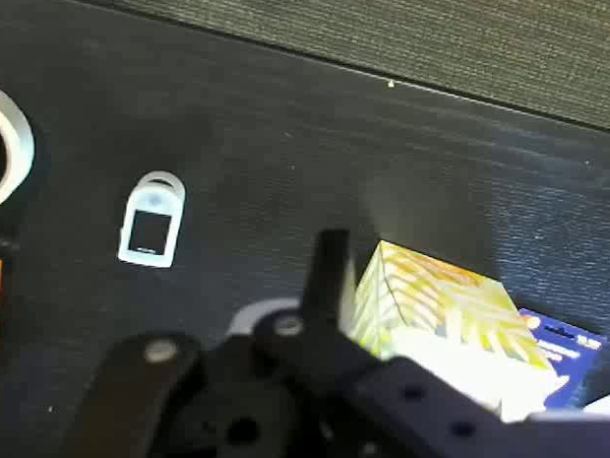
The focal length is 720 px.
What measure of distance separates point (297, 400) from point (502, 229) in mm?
485

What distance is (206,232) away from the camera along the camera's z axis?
21.95 inches

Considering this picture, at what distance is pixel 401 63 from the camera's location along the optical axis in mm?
1263

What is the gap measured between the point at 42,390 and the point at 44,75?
0.249 m

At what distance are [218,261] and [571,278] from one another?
0.290 metres

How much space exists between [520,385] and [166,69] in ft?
1.052

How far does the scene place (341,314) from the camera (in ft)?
0.436

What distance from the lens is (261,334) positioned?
0.383ft

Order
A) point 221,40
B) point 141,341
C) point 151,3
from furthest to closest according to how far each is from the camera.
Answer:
point 151,3, point 221,40, point 141,341

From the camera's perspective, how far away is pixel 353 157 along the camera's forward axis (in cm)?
53.7

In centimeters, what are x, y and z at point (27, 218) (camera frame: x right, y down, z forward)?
(-19.3, -0.9, 54.9)

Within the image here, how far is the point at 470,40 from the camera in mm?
1247

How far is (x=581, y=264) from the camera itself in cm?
58.5

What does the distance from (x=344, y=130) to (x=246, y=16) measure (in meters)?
0.764

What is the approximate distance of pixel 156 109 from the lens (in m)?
0.518

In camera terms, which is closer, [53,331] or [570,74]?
[53,331]

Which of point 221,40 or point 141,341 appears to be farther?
point 221,40

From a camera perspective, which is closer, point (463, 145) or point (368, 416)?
point (368, 416)

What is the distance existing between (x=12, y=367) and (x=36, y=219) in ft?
0.412

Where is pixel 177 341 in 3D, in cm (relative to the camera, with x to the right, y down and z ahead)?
(-1.9, 1.7, 11.6)

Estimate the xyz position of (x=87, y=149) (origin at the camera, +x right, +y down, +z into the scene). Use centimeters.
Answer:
(-14.9, -5.6, 52.9)

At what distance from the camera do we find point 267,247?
564 mm

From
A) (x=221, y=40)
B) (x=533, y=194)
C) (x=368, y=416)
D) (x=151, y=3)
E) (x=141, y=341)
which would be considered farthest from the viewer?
(x=151, y=3)
